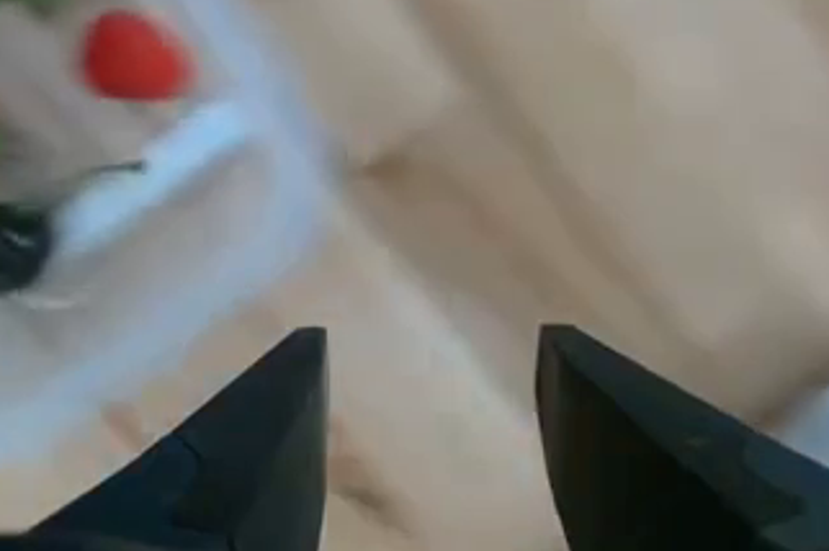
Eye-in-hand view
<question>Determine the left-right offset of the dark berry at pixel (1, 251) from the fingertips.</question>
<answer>left by 10.5 cm</answer>
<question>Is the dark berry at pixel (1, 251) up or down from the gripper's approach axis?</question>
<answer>down</answer>
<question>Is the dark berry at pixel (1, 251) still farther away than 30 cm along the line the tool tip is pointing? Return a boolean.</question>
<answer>false</answer>
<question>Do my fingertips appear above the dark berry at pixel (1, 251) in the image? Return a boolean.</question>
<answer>false</answer>
